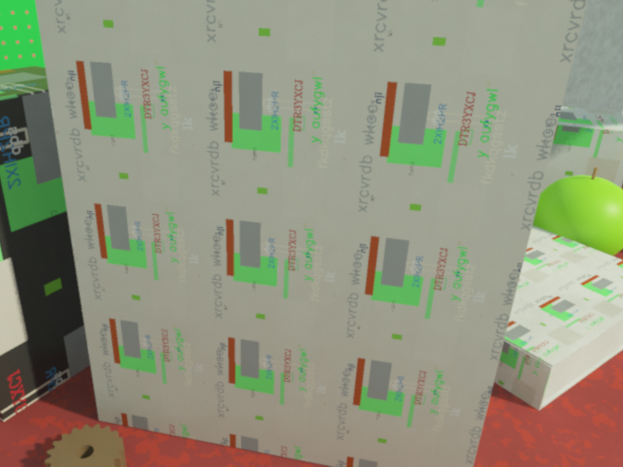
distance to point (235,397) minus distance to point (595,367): -92 mm
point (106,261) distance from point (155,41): 103 mm
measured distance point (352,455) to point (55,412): 163 mm
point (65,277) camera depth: 301 mm
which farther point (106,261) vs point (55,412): Point (55,412)
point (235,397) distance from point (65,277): 118 mm
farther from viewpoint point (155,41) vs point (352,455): Point (352,455)
